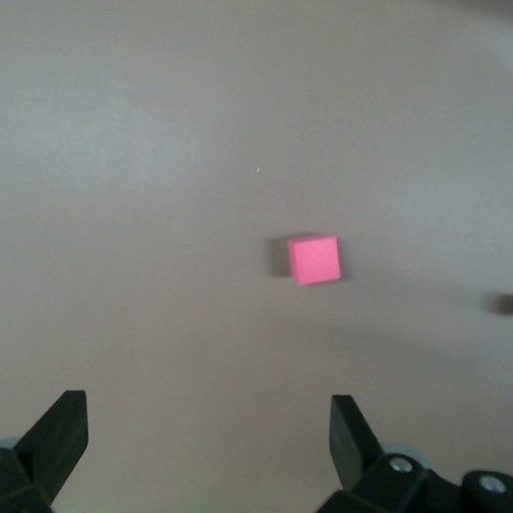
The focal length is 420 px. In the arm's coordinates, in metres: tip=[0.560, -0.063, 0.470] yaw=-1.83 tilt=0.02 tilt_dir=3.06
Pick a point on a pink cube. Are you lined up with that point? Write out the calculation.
Pink cube: pixel (313, 255)
Going straight down, the gripper lands at: (228, 269)
Gap right in the image ~ 0.120 m
Gap up in the image ~ 0.024 m
Image right, in the arm's axes = (cos(yaw), sin(yaw)) = (cos(-1.83), sin(-1.83)) = (-0.256, -0.967)
Image up, in the arm's axes = (-sin(yaw), cos(yaw)) = (0.967, -0.256)
Move = gap right * image right + gap up * image up = 0.120 * (-0.256, -0.967) + 0.024 * (0.967, -0.256) = (-0.008, -0.122) m
Goal = tip + move = (0.560, -0.063) + (-0.008, -0.122) = (0.552, -0.185) m
Length of the move = sqrt((-0.008)**2 + (-0.122)**2) = 0.122 m
Lined up (within 0.02 m)? 0.122 >= 0.02, so no
